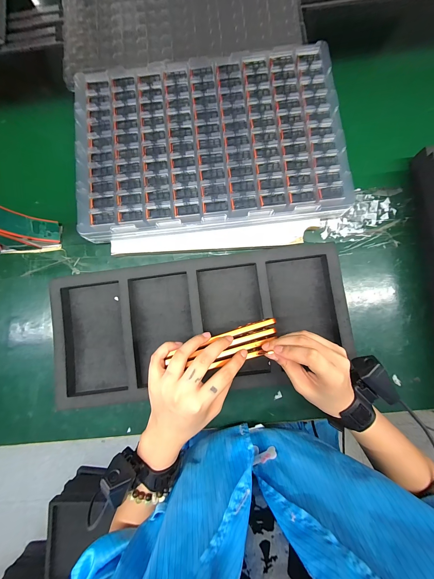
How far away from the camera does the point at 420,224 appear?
37.4cm

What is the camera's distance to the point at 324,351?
9.79 inches

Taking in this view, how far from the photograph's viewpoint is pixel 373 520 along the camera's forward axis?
207mm

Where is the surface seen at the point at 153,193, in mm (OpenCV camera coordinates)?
(-106, -160, 368)

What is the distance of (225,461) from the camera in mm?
291

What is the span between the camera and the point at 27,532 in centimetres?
112.0

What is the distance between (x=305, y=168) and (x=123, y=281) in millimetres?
356

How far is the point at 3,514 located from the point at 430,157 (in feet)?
7.126

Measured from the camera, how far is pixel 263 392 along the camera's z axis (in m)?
0.379

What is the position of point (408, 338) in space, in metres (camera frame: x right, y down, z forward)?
(0.334, 0.085, 0.384)

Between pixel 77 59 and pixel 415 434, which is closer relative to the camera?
pixel 77 59

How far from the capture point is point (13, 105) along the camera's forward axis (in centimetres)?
79.7

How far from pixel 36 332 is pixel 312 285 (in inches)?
19.93

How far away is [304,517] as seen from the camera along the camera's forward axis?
21.7 cm

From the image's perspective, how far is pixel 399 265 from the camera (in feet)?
1.292

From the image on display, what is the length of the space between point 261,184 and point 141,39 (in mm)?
377

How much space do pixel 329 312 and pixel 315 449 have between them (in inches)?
7.93

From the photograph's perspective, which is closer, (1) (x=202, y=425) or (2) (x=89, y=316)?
(1) (x=202, y=425)

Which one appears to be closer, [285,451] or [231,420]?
[285,451]

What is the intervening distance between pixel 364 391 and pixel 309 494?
0.139 meters

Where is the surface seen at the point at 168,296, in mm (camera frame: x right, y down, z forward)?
(-85, 12, 389)

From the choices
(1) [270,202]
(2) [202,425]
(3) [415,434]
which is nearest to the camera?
(2) [202,425]

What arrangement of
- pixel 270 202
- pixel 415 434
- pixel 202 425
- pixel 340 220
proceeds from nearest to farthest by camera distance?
pixel 202 425, pixel 270 202, pixel 340 220, pixel 415 434
